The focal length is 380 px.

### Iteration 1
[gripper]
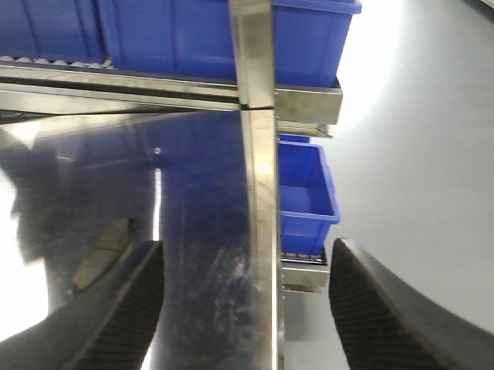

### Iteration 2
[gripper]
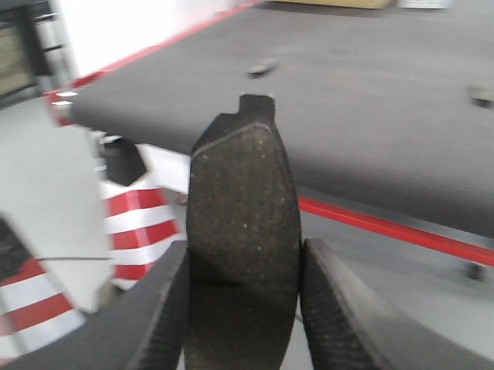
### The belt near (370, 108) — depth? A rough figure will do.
around 77 centimeters

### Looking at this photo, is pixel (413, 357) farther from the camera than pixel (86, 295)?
no

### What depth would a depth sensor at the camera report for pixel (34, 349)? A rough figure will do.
around 95 centimeters

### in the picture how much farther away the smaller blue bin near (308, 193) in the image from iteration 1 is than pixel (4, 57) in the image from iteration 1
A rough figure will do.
around 65 centimeters

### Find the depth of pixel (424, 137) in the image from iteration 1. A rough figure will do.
around 186 centimeters

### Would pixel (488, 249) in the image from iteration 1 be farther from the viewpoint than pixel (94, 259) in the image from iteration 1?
yes

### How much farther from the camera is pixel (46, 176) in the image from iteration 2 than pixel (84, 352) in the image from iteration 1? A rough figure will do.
210 centimeters

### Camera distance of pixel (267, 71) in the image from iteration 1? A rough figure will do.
around 64 centimeters

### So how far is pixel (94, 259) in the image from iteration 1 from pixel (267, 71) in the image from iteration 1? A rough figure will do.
around 40 centimeters

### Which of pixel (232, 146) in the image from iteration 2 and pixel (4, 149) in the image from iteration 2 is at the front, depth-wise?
pixel (232, 146) in the image from iteration 2

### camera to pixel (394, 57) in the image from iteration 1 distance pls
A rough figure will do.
around 263 centimeters

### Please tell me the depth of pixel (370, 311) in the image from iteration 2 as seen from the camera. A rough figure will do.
around 8 centimeters

